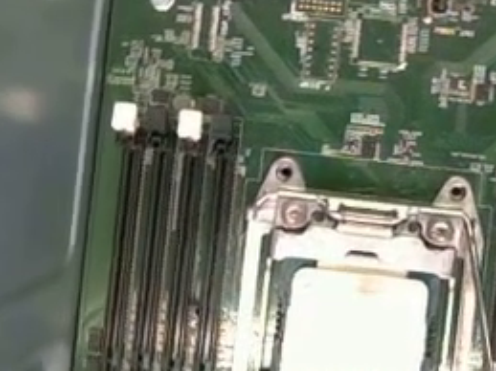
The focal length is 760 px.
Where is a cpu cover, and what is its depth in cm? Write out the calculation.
Pixel: (274, 240)
Edges: (239, 311), (475, 314)
Apparent size = sqrt((475 - 239)^2 + (314 - 311)^2) = 236 px
Real size: about 7.5 cm
Depth = focal length * real size / apparent size = 760 * 7.5 / 236 = 24.2 cm
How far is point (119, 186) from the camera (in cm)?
24.6
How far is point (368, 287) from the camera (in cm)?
23.8
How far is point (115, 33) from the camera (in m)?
0.250
